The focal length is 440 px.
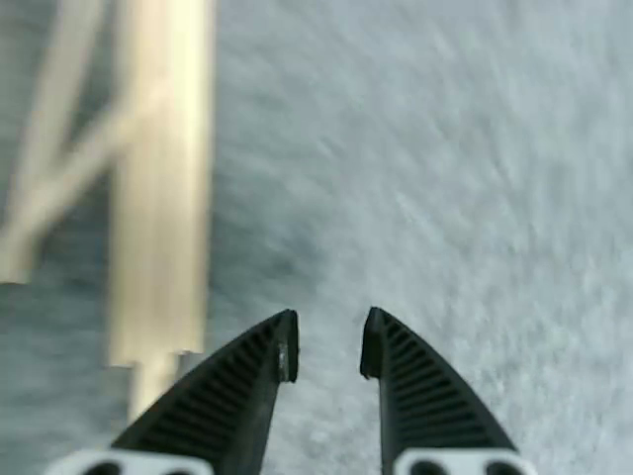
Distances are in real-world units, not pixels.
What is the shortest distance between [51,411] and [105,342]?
2.8cm

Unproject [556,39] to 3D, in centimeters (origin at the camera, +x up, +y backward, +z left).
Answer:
(7.4, -16.7, -8.5)

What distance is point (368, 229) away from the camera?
0.16 m

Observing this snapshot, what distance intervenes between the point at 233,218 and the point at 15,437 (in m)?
0.10

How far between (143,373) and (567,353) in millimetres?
153

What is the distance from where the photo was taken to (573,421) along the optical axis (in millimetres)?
169

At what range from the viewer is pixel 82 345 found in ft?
0.49

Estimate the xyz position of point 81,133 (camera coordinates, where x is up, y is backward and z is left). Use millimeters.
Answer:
(35, -150, 83)

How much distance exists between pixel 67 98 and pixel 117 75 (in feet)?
0.06

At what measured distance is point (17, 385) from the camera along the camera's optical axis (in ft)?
0.48

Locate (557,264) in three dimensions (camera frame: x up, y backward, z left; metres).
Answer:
(-0.010, -0.168, -0.085)

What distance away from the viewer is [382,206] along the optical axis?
16.0cm

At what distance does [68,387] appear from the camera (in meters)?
0.15

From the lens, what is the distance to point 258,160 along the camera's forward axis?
0.511 ft

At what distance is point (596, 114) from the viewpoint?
0.554ft

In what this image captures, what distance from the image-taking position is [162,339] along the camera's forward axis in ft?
0.49

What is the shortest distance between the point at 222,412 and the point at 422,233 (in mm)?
99

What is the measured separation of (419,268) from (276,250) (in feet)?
0.17
